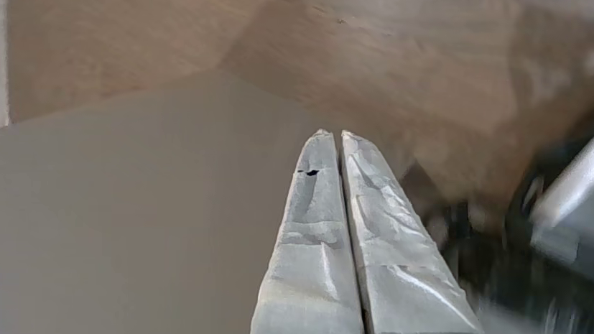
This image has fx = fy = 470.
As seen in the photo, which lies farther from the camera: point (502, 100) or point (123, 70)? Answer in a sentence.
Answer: Looking at point (502, 100) and point (123, 70), the one further back is point (123, 70).
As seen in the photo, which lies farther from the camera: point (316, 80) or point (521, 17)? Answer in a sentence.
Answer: Looking at point (316, 80) and point (521, 17), the one further back is point (316, 80).
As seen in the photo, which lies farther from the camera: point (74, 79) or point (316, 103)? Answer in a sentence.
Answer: Looking at point (74, 79) and point (316, 103), the one further back is point (74, 79).
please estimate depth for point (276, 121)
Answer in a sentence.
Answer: Seen from the camera, point (276, 121) lies at a depth of 105.6 cm.
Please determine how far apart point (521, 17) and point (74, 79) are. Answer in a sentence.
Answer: Point (521, 17) and point (74, 79) are 134.1 cm apart.
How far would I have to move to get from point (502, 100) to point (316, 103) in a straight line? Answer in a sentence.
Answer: The segment joining point (502, 100) and point (316, 103) has a length of 42.0 cm.
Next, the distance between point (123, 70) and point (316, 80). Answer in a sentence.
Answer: distance from point (123, 70) to point (316, 80) is roughly 66.2 cm
